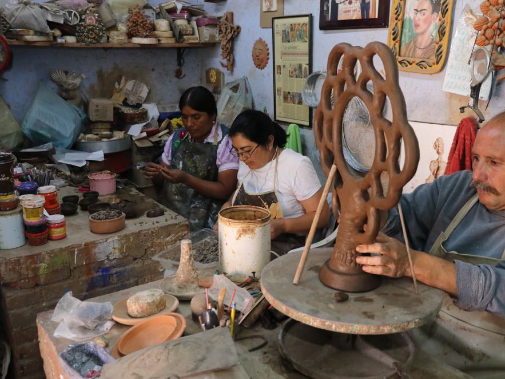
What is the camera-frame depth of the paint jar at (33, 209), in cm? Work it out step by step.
Edges: (32, 194), (32, 221)
True size parallel to the image plane ≈ 15.9 cm
Size in pixels = 221 - 194 = 27 px
Focal length ≈ 460 px
Depth = focal length · true size / size in pixels = 460 · 15.9 / 27 = 270.9 cm
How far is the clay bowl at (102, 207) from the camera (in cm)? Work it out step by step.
Edges: (87, 210), (115, 204)
True size parallel to the image plane ≈ 21.2 cm
Size in pixels = √((115 - 87)² + (210 - 204)²) = 29 px
Depth = focal length · true size / size in pixels = 460 · 21.2 / 29 = 336.3 cm
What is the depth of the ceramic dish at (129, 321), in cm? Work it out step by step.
Edges: (112, 314), (178, 305)
True size parallel to the image plane ≈ 24.3 cm
Size in pixels = √((178 - 112)² + (314 - 305)²) = 67 px
Depth = focal length · true size / size in pixels = 460 · 24.3 / 67 = 166.8 cm
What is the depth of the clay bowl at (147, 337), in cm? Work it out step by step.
Edges: (117, 343), (177, 323)
True size parallel to the image plane ≈ 21.1 cm
Size in pixels = √((177 - 117)² + (343 - 323)²) = 63 px
Depth = focal length · true size / size in pixels = 460 · 21.1 / 63 = 154.1 cm
